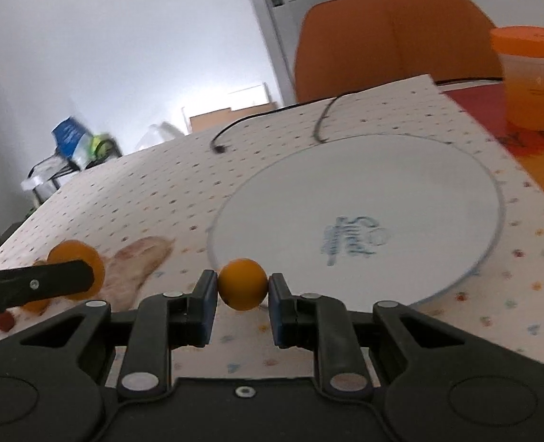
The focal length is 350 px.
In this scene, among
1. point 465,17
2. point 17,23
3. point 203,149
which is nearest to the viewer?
point 203,149

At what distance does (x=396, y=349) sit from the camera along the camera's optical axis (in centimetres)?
7.2

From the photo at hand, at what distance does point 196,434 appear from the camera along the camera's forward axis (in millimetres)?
47

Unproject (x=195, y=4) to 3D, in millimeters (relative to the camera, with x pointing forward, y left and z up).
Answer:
(1445, 353, 1031)

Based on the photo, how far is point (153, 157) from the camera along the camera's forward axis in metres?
0.56

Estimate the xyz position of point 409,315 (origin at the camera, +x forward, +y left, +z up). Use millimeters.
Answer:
(85, -36, -25)

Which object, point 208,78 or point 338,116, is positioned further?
point 208,78

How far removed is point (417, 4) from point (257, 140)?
50.0 centimetres

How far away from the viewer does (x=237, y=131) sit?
538mm

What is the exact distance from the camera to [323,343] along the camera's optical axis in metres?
0.07

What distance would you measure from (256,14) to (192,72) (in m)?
0.44

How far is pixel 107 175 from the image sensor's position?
22.24 inches

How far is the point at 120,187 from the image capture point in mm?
487

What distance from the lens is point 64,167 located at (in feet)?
6.02

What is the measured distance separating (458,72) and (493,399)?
74.0 cm

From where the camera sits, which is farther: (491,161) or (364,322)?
(491,161)

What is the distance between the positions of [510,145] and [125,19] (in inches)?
71.30

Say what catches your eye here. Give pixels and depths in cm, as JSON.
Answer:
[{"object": "small orange fruit", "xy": [243, 284], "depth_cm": 13.0}]
